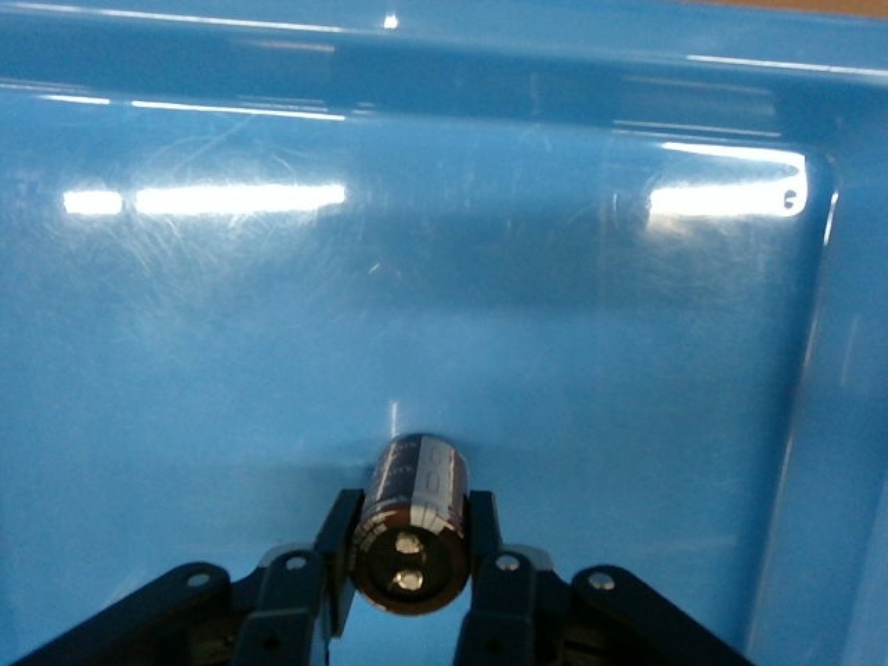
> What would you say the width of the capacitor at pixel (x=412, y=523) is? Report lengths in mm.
about 27 mm
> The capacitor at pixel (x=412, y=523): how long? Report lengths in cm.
about 5.2 cm
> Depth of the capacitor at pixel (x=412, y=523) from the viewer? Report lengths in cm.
about 13.0 cm
